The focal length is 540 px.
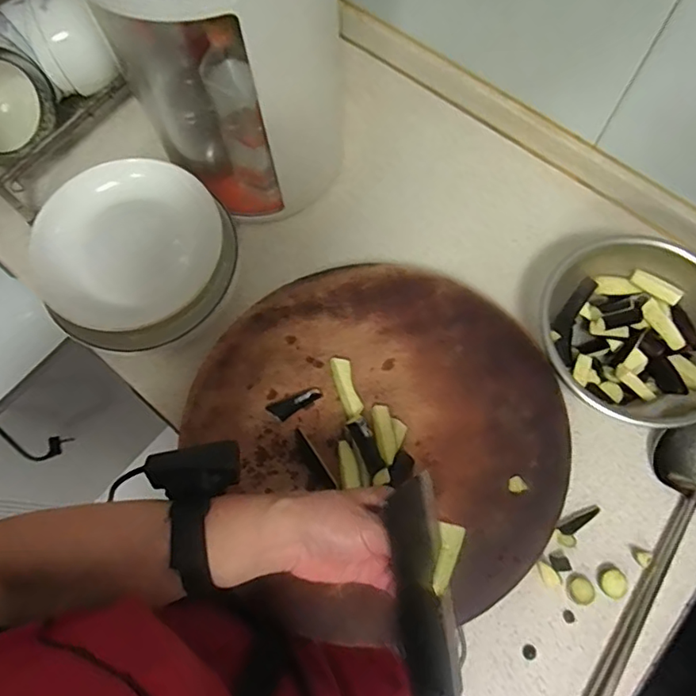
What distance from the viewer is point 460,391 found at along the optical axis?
580 mm

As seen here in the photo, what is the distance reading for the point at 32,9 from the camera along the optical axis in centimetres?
57.6

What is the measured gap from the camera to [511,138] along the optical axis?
28.04 inches

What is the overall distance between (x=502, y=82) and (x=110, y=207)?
49.2 centimetres

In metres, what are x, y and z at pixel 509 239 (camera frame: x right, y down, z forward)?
(0.198, -0.133, 0.667)

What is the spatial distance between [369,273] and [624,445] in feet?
1.10

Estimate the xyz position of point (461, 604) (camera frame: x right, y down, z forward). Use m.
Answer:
(0.108, 0.242, 0.515)

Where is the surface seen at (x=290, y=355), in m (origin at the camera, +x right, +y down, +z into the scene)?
(-0.063, 0.008, 0.596)

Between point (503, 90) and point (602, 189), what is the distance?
0.571 feet

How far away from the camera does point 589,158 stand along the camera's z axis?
654 millimetres

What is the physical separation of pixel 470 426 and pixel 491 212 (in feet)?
0.91

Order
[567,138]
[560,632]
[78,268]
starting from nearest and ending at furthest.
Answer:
[560,632] < [78,268] < [567,138]

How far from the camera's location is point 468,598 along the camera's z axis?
517 millimetres

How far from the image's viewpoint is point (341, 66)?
28.10 inches

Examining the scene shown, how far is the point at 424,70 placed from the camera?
0.72m

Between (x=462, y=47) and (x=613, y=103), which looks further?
(x=462, y=47)

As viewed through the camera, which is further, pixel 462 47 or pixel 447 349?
pixel 462 47

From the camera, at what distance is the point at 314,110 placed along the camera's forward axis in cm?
59.3

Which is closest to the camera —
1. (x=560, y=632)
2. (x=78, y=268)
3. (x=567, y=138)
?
(x=560, y=632)

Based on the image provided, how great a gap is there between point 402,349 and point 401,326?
0.090 feet

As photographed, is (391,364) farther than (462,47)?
No

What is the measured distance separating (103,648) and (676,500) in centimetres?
54.9

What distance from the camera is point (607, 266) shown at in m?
0.62
